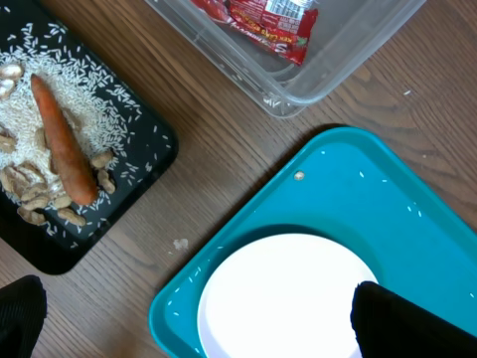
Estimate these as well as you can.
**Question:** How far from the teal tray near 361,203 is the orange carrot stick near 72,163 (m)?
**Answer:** 0.282 m

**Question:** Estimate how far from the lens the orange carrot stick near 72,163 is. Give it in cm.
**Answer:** 30.0 cm

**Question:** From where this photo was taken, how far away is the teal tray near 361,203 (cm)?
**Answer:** 31.8 cm

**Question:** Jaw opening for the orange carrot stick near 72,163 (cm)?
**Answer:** 2.5 cm

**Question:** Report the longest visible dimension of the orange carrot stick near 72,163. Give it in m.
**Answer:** 0.134 m

